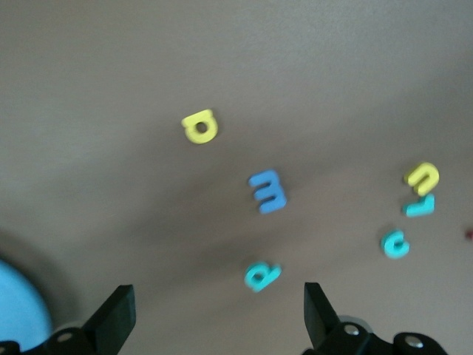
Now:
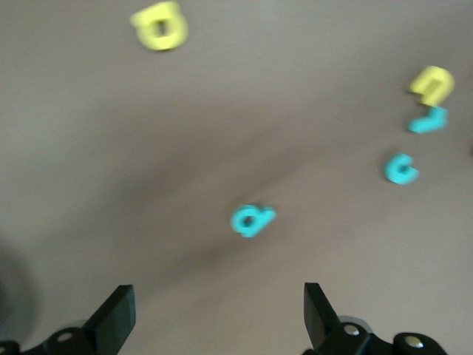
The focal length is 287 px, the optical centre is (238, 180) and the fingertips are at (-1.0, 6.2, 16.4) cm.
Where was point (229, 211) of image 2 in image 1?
[245, 267]
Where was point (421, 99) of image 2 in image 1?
[412, 187]
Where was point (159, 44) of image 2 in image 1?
[198, 139]
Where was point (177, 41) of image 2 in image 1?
[209, 136]
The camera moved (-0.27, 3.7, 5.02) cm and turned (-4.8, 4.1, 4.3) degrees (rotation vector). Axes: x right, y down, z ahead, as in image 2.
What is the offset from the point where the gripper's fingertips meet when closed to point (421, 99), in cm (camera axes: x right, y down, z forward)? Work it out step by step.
Same point in image 1: (412, 187)
Lens distortion: small
Corrected for the turn = (412, 187) rotated by (4.8, -4.1, -4.3) degrees = (385, 151)
Disparity in y = 151 - 99 = 52 px
Pixels from centre = 151 - 180 = -29 px
Depth = (focal length · move down - pixels from centre · move ahead) / disparity = (287 · 3.7 - (-29) · 5.02) / 52 = (1061.9 - (-145.58)) / 52 = 1207.48 / 52 = 23.2 cm
Right of the camera ≈ 14.9 cm
Down from the camera ≈ -6.7 cm
From the fingertips = (right, down, depth) - fingertips = (14.9, -6.7, 23.2) - (-1.0, 6.2, 16.4) = (15.9, -12.9, 6.8) cm
If I closed now, would that point be between the fingertips? no
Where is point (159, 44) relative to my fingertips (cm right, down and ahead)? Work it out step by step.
Same point in image 1: (198, 139)
Lens distortion: small
Corrected for the turn = (198, 139) rotated by (4.8, -4.1, -4.3) degrees = (172, 117)
Disparity in y = 117 - 44 = 73 px
Pixels from centre = 117 - 180 = -63 px
Depth = (focal length · move down - pixels from centre · move ahead) / disparity = (287 · 3.7 - (-63) · 5.02) / 73 = (1061.9 - (-316.26)) / 73 = 1378.16 / 73 = 18.9 cm
Right of the camera = (x - centre x) · depth / focal length = (159 - 238) · 18.9 / 287 = -5.2 cm
Down from the camera = (y - centre y) · depth / focal length = (44 - 180) · 18.9 / 287 = -9.0 cm
From the fingertips = (right, down, depth) - fingertips = (-5.2, -9.0, 18.9) - (-1.0, 6.2, 16.4) = (-4.2, -15.2, 2.5) cm
If I closed now, would that point be between the fingertips? no
